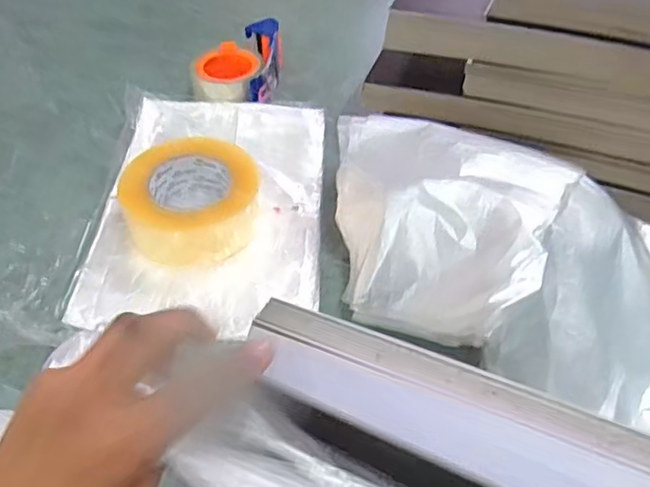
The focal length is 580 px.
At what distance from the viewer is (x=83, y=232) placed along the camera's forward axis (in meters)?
0.56

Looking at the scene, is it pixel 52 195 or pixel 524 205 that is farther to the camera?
pixel 52 195

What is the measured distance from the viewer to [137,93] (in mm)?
689

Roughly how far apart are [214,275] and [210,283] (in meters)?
0.01

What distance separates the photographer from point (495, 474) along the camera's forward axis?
0.836 feet

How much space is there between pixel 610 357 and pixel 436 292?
138mm

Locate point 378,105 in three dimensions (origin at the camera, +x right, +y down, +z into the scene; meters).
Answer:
(0.055, -0.147, 0.622)

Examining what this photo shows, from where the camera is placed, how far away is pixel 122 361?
0.735 ft

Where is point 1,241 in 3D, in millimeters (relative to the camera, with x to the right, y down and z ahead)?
(-322, -2, 557)

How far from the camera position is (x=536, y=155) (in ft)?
1.61

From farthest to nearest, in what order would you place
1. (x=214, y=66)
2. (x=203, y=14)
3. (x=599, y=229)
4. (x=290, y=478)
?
(x=203, y=14)
(x=214, y=66)
(x=599, y=229)
(x=290, y=478)

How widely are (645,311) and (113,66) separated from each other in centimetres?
73.9

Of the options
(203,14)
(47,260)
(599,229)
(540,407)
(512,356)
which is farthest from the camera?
(203,14)

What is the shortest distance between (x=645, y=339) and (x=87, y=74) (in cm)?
75.1

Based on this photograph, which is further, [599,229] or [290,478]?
[599,229]

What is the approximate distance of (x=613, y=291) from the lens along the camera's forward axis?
0.45 metres

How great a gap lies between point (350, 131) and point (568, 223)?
21.6cm

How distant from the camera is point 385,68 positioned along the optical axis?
1.996ft

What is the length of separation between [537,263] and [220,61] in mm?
500

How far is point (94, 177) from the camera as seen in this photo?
2.092 ft

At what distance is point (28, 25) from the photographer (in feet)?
2.88

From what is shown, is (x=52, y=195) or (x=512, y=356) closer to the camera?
(x=512, y=356)

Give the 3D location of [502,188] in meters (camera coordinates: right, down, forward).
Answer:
(0.127, -0.040, 0.435)
